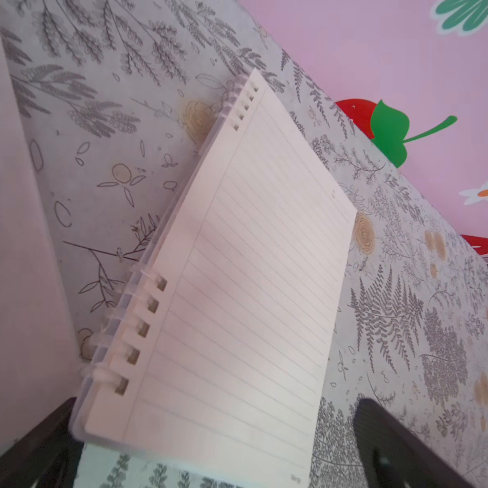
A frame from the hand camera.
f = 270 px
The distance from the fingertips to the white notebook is 0.031 m.
